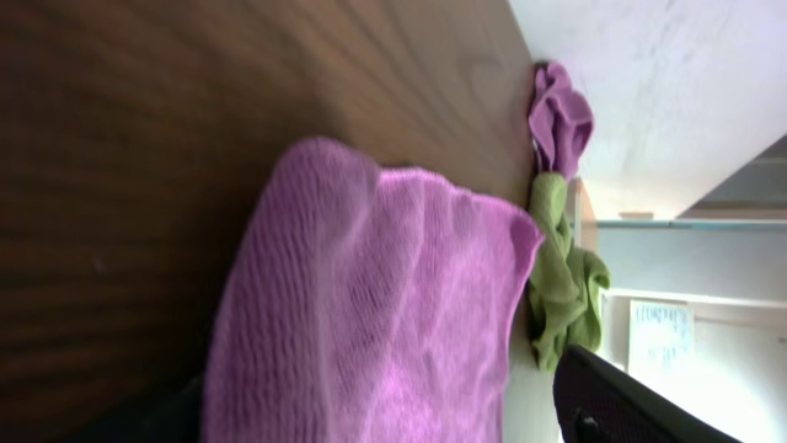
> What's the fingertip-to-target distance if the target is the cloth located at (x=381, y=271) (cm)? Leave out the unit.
4.7
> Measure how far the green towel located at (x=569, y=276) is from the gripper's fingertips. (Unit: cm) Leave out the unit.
37.2
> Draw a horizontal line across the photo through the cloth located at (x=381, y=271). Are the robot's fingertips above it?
no
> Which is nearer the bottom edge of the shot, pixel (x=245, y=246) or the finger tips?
the finger tips
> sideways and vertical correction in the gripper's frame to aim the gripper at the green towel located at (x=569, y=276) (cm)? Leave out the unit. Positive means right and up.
18.2, -16.3
